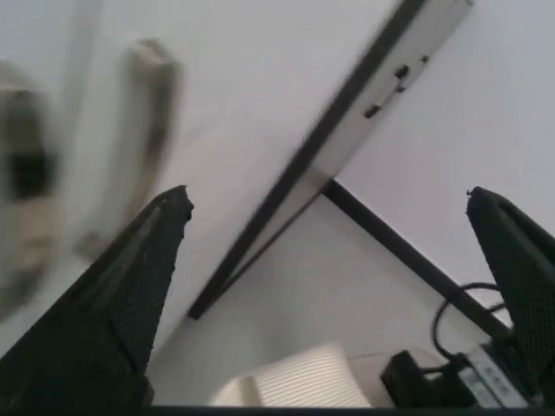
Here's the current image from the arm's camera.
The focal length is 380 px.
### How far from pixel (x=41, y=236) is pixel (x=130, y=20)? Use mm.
About 112 mm.

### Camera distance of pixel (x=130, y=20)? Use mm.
About 174 mm.

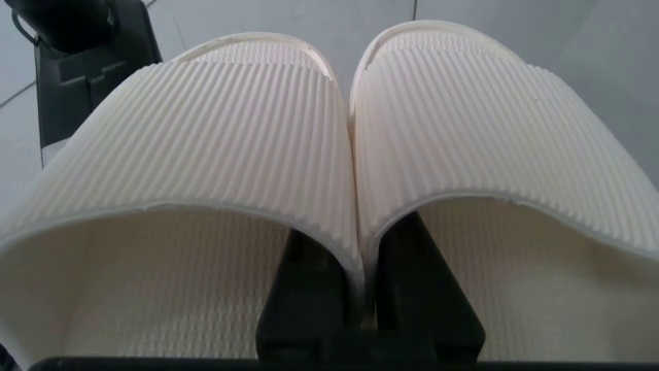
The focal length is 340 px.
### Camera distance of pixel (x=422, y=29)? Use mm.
About 184 mm.

